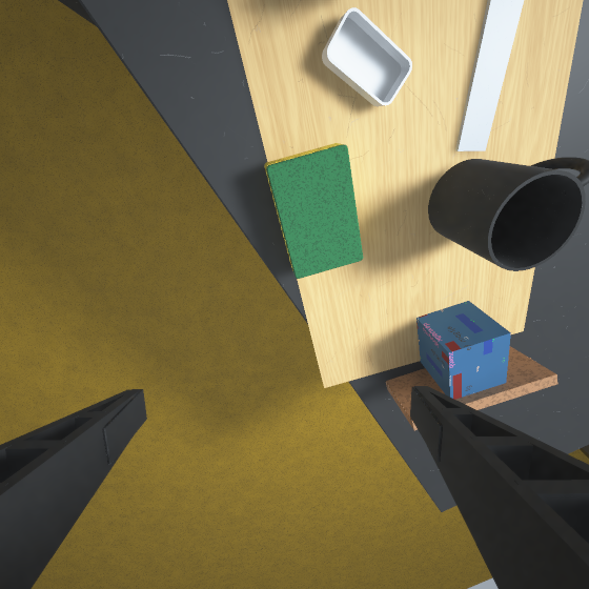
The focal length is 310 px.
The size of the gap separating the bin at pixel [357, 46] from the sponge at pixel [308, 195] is 1.7in.
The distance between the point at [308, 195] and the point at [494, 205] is 5.9in.
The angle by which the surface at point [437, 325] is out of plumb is 0 degrees.
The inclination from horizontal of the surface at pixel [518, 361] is 78 degrees.
